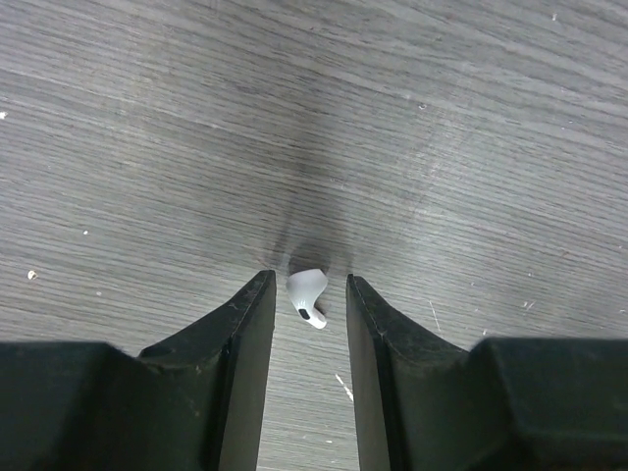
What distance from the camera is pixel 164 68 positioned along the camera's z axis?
113 mm

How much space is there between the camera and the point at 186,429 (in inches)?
2.19

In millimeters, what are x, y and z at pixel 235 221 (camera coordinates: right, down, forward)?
(-29, -6, 142)

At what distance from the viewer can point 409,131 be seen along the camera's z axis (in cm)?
12.5

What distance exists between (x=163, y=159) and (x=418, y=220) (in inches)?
3.66

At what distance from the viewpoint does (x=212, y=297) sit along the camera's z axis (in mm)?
162

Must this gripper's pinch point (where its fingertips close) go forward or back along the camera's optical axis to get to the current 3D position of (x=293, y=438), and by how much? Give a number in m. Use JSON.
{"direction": "forward", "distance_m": 0.071}

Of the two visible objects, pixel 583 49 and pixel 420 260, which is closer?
pixel 583 49

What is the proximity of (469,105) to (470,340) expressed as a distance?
0.360 feet

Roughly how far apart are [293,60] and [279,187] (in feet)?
0.137

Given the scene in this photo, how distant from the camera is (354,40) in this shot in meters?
0.110

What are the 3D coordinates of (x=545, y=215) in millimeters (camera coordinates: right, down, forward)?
(87, -8, 143)

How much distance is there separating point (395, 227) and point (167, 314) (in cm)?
10.4

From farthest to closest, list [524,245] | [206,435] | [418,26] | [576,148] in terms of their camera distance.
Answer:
1. [524,245]
2. [576,148]
3. [418,26]
4. [206,435]

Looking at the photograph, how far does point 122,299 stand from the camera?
0.161 meters

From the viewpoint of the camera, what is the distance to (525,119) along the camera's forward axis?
124mm

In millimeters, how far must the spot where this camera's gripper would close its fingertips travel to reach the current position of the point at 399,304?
44

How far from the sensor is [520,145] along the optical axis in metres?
0.128

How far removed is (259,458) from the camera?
0.231m

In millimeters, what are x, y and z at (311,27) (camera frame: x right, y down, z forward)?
(-1, -59, 108)

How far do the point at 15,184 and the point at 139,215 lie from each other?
0.042 meters

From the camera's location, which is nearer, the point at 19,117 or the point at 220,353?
the point at 220,353

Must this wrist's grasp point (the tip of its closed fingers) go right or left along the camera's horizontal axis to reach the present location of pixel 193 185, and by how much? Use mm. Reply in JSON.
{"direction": "left", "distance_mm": 40}

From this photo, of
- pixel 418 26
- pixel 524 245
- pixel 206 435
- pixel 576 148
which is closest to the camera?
pixel 206 435

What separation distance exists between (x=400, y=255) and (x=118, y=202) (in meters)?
0.107

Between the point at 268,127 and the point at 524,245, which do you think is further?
the point at 524,245

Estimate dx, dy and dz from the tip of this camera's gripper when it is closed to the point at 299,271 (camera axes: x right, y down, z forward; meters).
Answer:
(-0.004, -0.003, 0.005)
